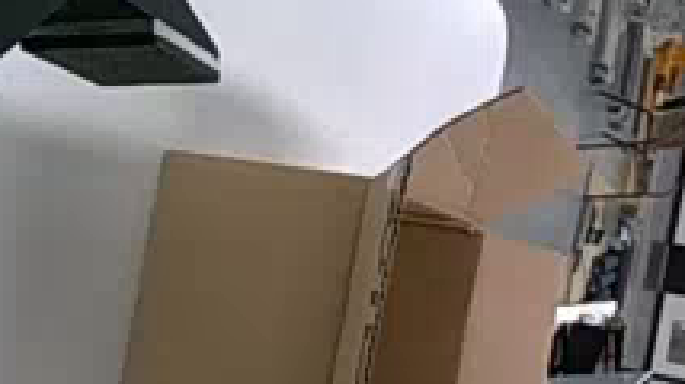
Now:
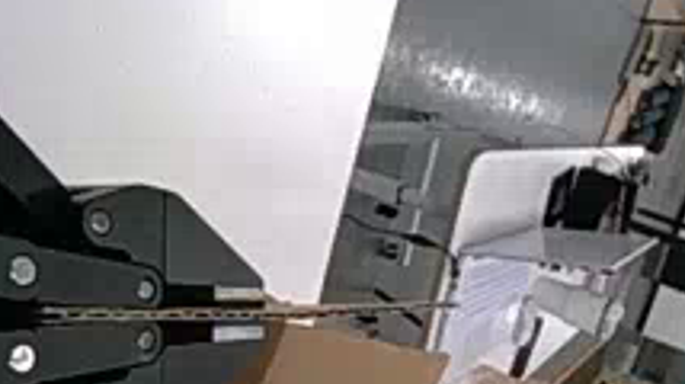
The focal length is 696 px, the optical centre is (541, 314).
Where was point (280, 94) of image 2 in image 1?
hidden
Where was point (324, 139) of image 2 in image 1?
hidden
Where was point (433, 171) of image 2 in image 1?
hidden
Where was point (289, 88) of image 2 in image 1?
hidden
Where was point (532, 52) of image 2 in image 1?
hidden
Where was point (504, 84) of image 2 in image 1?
hidden
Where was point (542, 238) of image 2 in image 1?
out of view
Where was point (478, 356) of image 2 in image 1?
out of view
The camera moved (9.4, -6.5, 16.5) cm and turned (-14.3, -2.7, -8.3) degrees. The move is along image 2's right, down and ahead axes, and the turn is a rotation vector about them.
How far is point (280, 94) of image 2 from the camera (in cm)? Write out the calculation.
In image 1: hidden, so can't triangulate
Estimated depth ≈ 42.0 cm
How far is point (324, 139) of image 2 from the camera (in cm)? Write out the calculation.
In image 1: hidden, so can't triangulate
Estimated depth ≈ 47.0 cm
